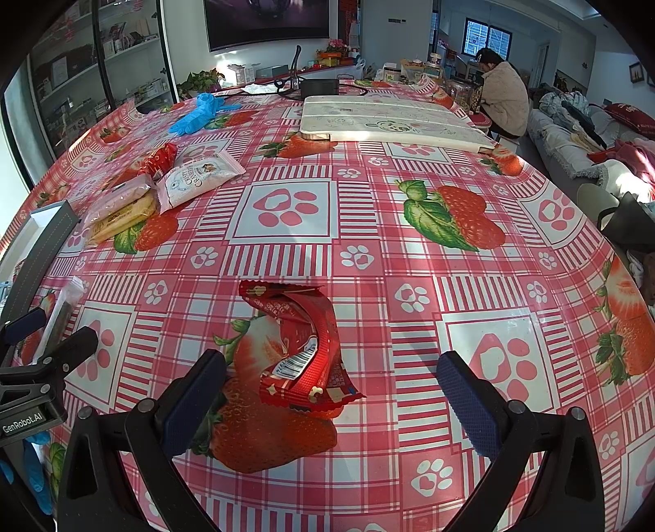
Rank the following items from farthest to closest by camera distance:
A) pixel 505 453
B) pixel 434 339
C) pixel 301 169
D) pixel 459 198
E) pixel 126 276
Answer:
pixel 301 169
pixel 459 198
pixel 126 276
pixel 434 339
pixel 505 453

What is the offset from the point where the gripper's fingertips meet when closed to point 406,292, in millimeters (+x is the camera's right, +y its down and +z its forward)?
(40, -30, 4)

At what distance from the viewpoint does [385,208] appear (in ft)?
0.564

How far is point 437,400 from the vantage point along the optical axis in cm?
9.9

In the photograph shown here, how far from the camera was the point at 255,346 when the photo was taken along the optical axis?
0.116 metres

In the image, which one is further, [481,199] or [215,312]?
[481,199]

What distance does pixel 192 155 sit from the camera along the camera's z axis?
24.2cm

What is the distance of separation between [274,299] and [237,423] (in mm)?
59

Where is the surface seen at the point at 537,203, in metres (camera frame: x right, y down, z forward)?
(0.203, -0.075, 0.178)

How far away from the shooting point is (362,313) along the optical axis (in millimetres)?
126

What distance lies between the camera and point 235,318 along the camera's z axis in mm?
124

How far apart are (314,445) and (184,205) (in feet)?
0.652

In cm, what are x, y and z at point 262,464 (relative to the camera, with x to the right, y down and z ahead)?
(-2.9, 7.8, 8.3)

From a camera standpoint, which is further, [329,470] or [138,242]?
[138,242]

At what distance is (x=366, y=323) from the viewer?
0.123m

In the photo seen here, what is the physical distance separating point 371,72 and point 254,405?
13.065 feet

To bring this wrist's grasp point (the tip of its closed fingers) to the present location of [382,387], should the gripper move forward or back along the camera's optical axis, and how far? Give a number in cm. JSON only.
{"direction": "back", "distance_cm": 2.5}

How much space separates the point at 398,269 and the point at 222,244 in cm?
11.1

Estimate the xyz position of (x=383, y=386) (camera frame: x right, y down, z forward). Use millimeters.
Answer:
(24, 48, 105)

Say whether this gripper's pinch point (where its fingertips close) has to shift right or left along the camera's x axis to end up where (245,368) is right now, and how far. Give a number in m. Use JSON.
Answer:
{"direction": "left", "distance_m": 0.041}

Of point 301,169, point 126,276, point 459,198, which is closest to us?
point 126,276

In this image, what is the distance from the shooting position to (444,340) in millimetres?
116

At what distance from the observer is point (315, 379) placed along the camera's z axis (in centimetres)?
8.6

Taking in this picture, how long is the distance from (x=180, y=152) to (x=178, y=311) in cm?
25.0

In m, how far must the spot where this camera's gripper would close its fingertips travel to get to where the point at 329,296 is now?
0.028

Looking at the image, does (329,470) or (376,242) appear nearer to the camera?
(329,470)

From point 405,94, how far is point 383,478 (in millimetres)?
575
